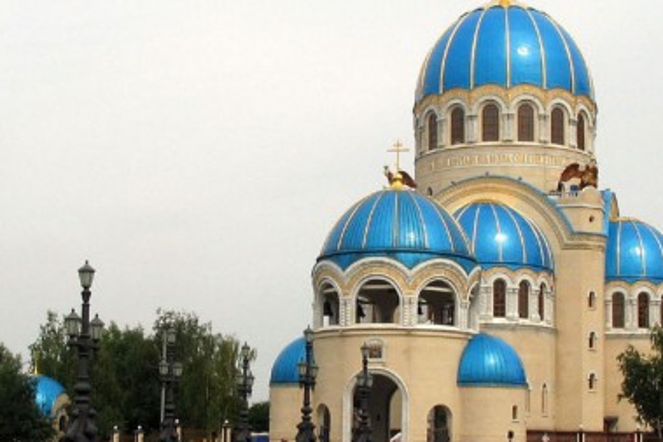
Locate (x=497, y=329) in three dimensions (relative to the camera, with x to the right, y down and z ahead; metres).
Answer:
(6.14, 4.01, 50.30)

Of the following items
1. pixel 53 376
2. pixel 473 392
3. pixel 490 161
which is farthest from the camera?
pixel 53 376

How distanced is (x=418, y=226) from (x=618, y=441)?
36.4 ft

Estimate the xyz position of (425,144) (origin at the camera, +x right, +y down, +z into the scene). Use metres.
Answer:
(3.88, -3.16, 56.27)

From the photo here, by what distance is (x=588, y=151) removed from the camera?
56094 mm

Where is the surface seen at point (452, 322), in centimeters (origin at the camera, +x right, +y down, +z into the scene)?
(434, 365, 4893)

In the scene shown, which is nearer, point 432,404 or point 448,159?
point 432,404

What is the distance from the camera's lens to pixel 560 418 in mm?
52177

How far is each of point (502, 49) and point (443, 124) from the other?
378 cm

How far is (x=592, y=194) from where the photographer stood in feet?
176

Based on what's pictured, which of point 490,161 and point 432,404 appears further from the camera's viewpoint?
point 490,161

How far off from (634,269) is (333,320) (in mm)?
14424

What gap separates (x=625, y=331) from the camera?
5527 centimetres

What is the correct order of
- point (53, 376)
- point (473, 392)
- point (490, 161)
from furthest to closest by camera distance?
point (53, 376) → point (490, 161) → point (473, 392)

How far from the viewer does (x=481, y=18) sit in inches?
2201

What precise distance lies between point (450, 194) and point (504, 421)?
37.2ft

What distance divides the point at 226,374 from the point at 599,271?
61.8 ft

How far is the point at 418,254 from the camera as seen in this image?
4629 cm

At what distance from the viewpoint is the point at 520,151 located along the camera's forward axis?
53.9 metres

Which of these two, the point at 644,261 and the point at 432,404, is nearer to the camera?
the point at 432,404

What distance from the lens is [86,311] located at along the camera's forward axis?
69.7ft

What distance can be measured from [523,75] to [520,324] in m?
10.2

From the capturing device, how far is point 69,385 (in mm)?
63679
